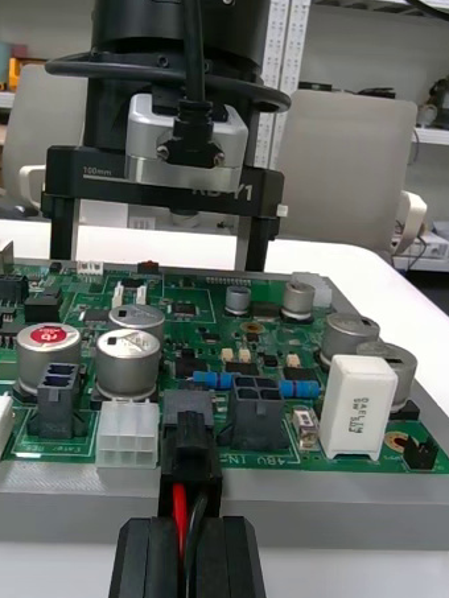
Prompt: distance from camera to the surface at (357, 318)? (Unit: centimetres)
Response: I'd estimate 18.7 centimetres.

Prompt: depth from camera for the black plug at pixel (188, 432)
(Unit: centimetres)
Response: It's about 12.2 centimetres away.

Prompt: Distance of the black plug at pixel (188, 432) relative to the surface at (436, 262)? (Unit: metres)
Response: It comes to 3.057 metres.

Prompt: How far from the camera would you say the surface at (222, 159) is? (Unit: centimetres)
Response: 18.8 centimetres, roughly.

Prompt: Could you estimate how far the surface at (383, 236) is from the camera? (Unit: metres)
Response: Close to 1.879 metres.

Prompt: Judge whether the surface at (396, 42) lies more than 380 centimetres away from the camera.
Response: no

